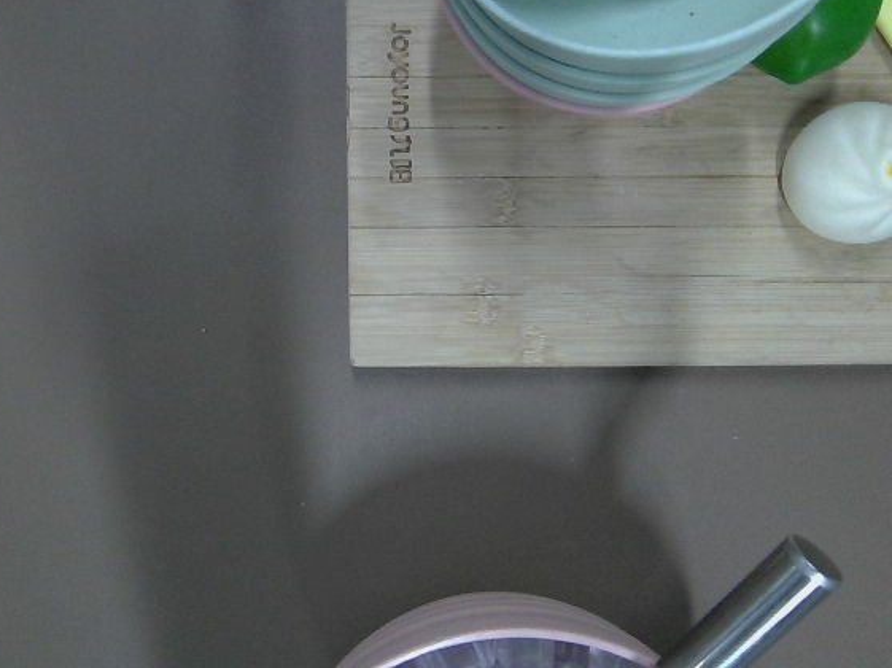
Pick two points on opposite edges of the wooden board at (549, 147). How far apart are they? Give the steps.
True size ≈ 19.6 cm
Opposite edges: (349, 147), (784, 147)
Size in the image = 784 - 349 = 435 px
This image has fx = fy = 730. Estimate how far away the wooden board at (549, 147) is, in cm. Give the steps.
Depth = focal length × true size / size in the image = 730 × 19.6 / 435 = 32.9 cm
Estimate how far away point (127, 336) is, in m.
0.352
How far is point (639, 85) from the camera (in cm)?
23.7
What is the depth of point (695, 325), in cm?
33.7
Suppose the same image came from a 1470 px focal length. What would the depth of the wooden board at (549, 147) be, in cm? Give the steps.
Depth = focal length × true size / size in the image = 1470 × 19.6 / 435 = 66.2 cm
